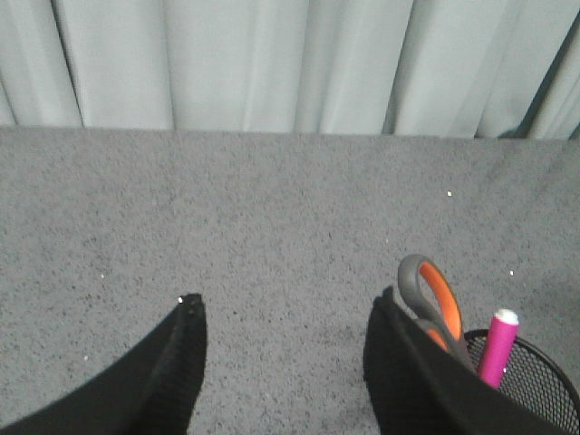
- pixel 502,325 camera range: 11.4 inches
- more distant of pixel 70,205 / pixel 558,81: pixel 558,81
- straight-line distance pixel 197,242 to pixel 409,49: 14.6 inches
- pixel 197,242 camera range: 17.6 inches
